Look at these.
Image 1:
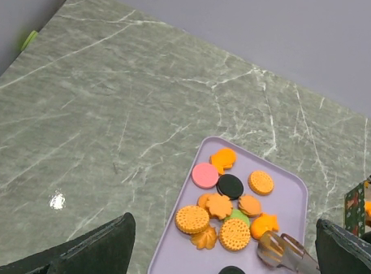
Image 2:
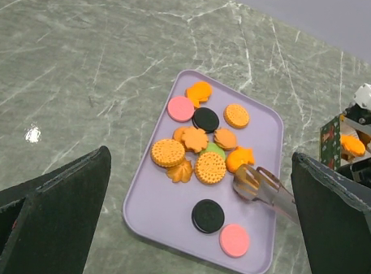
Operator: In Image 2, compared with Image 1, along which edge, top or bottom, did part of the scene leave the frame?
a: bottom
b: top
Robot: b
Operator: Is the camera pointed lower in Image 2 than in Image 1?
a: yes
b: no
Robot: a
